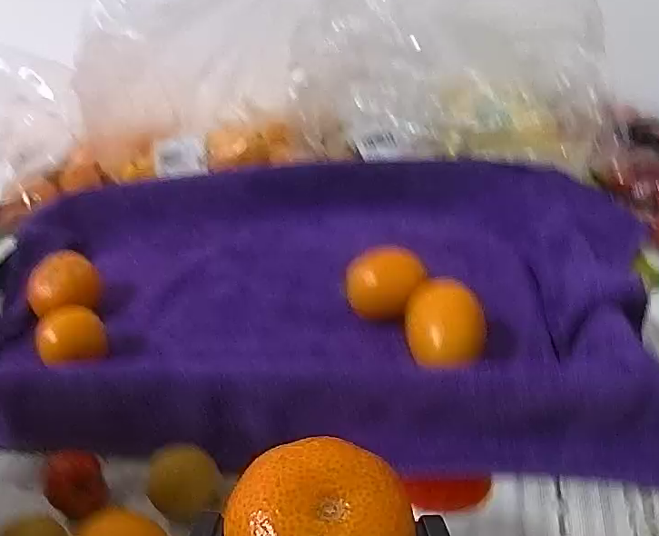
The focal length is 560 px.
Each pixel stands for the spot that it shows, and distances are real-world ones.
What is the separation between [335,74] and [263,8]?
0.216 feet

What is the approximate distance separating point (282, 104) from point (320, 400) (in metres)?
0.299

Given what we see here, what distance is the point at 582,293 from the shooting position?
0.202m

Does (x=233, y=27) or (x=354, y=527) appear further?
(x=233, y=27)

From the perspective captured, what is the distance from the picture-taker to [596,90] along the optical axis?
0.283 metres

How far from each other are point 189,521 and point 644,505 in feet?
0.516

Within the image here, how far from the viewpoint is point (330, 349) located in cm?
23.9

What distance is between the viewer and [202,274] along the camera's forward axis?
0.314 meters

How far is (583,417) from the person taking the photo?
16.0cm

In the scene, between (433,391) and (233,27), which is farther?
(233,27)

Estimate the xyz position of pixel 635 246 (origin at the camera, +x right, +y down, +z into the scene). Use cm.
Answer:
(16.8, -1.9, 27.8)

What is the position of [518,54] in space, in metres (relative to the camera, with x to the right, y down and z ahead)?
(0.107, -0.128, 0.296)

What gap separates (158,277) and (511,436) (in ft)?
0.740

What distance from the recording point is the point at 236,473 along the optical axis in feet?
0.621

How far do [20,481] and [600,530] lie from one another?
0.224 metres

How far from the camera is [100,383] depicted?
190mm

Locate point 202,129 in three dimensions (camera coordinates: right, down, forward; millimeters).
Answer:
(-98, -113, 430)

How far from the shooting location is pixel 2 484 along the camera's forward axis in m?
0.194

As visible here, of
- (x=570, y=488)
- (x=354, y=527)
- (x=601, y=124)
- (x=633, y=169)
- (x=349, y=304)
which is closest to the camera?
(x=354, y=527)

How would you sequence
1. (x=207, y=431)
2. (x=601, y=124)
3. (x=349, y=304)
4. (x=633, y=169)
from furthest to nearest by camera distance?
(x=633, y=169)
(x=601, y=124)
(x=349, y=304)
(x=207, y=431)

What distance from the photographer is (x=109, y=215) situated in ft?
1.236

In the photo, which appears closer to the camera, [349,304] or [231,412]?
[231,412]

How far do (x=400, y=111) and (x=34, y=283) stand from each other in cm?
24.4
